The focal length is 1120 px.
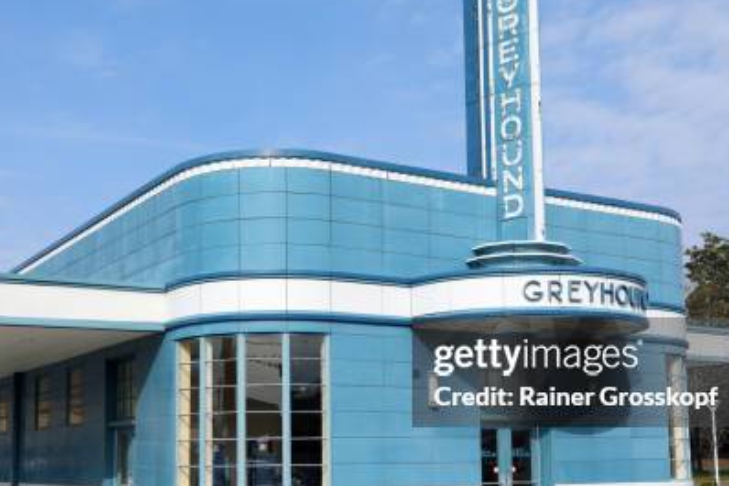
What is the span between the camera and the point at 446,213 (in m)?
20.5

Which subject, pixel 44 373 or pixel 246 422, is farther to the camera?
pixel 44 373

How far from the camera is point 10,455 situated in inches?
1111

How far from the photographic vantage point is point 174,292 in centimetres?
1947

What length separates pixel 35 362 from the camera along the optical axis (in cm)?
2533

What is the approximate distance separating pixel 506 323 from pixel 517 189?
8.02 ft

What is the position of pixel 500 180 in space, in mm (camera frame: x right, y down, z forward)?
(2485, -1136, 20630)

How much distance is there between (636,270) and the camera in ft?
75.8

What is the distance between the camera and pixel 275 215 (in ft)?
61.5

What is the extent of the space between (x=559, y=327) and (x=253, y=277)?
18.3 feet

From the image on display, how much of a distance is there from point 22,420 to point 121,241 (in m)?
7.57

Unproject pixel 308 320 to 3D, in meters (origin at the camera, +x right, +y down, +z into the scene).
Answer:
(-0.93, 1.28, 18.63)

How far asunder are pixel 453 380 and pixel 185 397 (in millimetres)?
4708

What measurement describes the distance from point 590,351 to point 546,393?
1.37m

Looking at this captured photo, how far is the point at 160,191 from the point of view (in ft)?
67.5

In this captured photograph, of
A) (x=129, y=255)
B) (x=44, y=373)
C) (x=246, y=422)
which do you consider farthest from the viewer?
(x=44, y=373)

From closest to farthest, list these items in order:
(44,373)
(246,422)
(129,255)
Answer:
(246,422), (129,255), (44,373)

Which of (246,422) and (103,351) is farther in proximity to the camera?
(103,351)

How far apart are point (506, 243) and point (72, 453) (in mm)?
10683

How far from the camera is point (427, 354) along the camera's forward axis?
1988 centimetres

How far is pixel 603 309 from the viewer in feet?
61.5

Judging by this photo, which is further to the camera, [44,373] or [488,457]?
[44,373]

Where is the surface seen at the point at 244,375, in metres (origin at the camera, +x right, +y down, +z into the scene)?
(-1.97, 2.17, 18.39)
